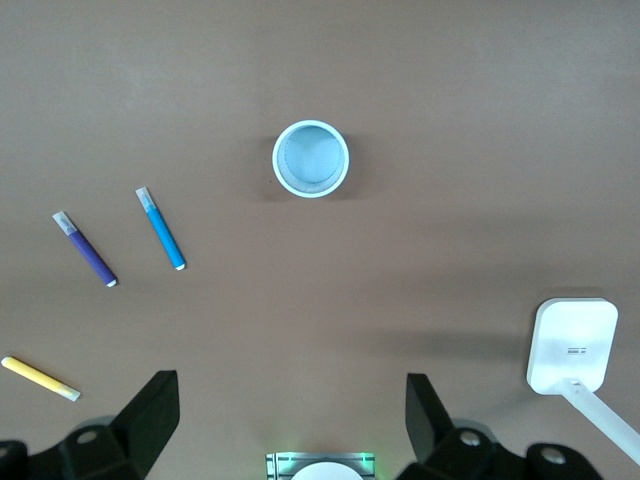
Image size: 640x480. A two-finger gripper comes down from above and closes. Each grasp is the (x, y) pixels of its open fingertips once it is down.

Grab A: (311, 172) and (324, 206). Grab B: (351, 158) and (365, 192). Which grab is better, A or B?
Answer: A

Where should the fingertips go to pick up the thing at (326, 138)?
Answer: [[330, 118], [337, 191]]

